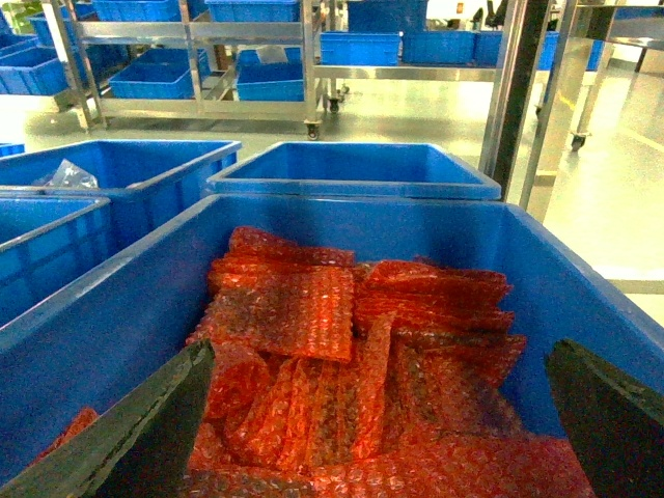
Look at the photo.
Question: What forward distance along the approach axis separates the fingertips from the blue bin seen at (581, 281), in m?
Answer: 0.168

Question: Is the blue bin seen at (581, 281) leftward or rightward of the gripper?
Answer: right

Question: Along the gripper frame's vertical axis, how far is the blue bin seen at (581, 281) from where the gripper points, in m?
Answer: 0.088 down

